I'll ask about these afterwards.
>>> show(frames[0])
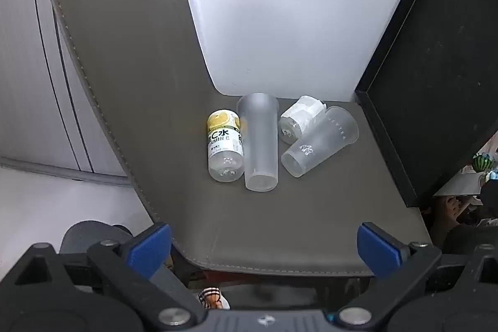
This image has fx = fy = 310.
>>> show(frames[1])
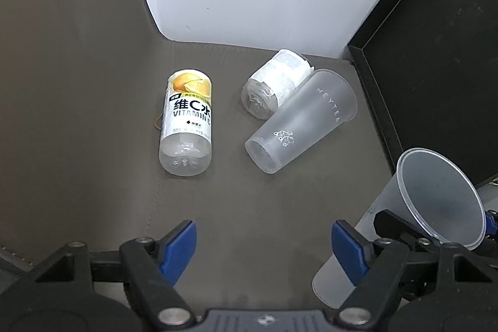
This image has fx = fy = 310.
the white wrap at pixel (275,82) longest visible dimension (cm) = 10
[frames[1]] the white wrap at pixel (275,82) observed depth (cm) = 35
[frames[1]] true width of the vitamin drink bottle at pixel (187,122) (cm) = 5
